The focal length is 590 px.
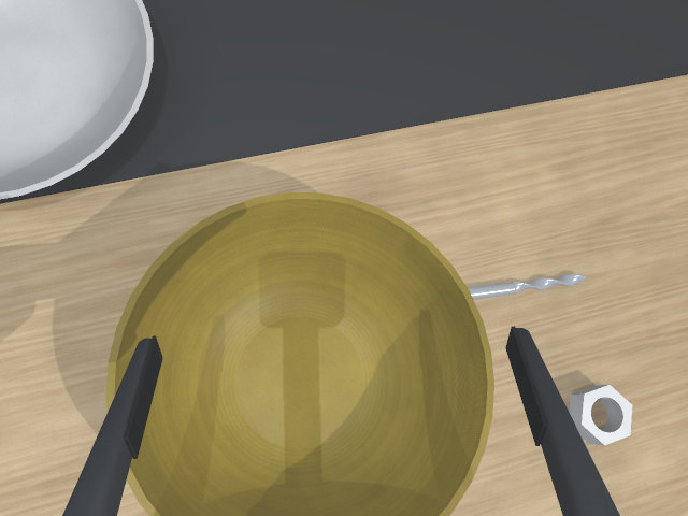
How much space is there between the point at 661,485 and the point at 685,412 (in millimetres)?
41

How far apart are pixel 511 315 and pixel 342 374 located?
0.096 metres

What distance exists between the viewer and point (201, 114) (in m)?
0.314

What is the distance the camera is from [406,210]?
0.315 m

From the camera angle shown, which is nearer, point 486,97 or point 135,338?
point 135,338

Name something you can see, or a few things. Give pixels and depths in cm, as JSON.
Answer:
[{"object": "bowl", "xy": [306, 367], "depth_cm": 28.3}, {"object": "nut", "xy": [614, 411], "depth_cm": 29.6}]

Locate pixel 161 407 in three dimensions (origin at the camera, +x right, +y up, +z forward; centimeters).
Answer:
(-7.7, -6.4, 24.8)

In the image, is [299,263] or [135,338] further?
[299,263]

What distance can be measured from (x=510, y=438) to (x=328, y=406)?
0.305 feet

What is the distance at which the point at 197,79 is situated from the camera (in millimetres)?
319

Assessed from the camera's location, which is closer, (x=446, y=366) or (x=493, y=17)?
(x=446, y=366)

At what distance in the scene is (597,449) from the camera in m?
0.297

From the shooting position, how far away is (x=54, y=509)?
256mm

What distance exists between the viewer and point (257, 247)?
0.270m

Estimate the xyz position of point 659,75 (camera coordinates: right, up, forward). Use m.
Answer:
(0.196, 0.113, 0.363)

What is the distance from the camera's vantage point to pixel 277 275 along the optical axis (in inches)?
11.13

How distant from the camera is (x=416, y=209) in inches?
12.45

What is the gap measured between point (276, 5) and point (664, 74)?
0.242 meters
